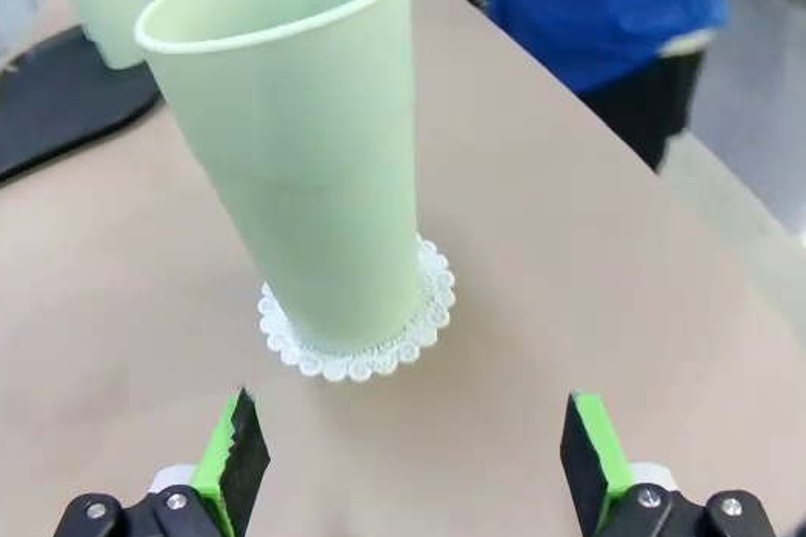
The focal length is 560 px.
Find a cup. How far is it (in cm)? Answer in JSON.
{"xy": [279, 50], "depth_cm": 12.7}
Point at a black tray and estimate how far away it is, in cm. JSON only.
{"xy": [56, 99], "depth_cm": 47.3}
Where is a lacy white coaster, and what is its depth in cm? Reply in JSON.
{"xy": [380, 360], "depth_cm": 24.7}
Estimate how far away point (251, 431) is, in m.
0.125
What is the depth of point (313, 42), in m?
0.129
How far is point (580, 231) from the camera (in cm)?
28.6
